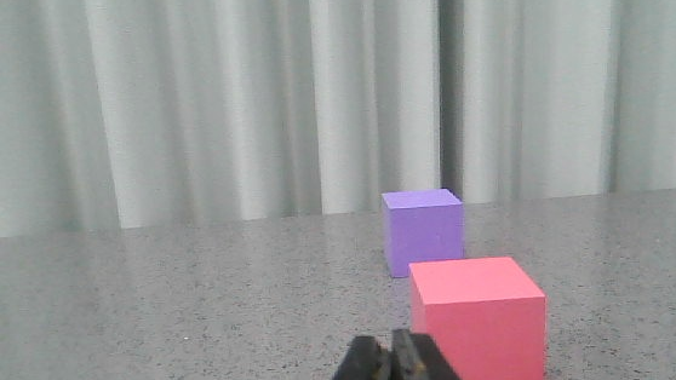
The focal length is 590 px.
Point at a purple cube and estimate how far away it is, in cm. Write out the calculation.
Pixel: (420, 220)
Endpoints: (384, 234), (462, 230)
Size in pixels = √((462 − 384)² + (234 − 230)²) = 78 px
Physical size ≈ 6.4 cm
Distance from the camera = focal length × physical size ÷ size in pixels = 590 × 6.4 ÷ 78 = 48.4 cm
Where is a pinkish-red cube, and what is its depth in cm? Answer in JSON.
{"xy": [480, 307], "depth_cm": 28.7}
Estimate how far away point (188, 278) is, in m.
0.52
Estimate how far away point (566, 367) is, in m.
0.34
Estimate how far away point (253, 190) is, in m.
0.70
